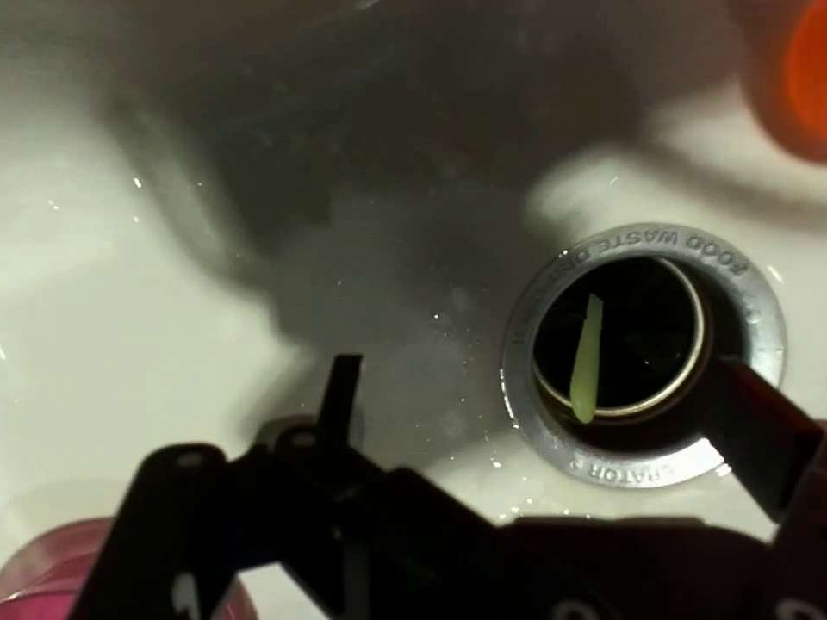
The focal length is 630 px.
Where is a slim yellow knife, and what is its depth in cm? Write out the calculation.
Pixel: (586, 371)
Edges: (581, 422), (591, 294)
Size in the image = sqrt((591 - 581)**2 + (422 - 294)**2) = 128 px
Actual size ~ 5.6 cm
Distance = focal length * actual size / size in the image = 630 * 5.6 / 128 = 27.6 cm
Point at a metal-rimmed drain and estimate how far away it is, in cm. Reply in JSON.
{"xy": [648, 241], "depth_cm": 24.4}
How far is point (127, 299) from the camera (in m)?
0.247
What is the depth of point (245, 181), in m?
0.236
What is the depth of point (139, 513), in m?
0.094
